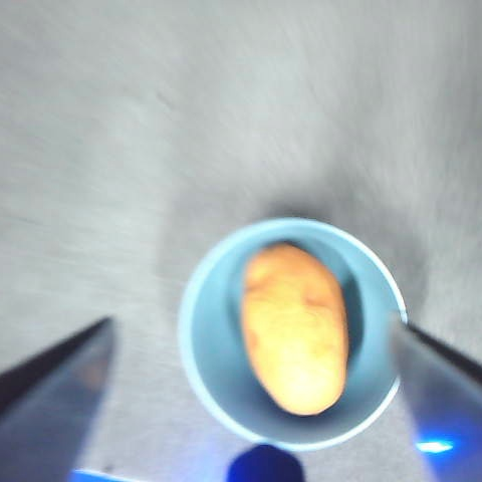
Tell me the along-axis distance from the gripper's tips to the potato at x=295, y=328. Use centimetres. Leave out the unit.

8.7

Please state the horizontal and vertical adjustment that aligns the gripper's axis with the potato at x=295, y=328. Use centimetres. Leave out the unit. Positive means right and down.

(1.9, 5.6)

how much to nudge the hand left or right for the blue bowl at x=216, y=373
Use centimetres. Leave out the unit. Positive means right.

-2.5

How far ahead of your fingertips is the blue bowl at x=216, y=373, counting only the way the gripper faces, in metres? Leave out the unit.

0.099

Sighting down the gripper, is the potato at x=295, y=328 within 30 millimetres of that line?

No

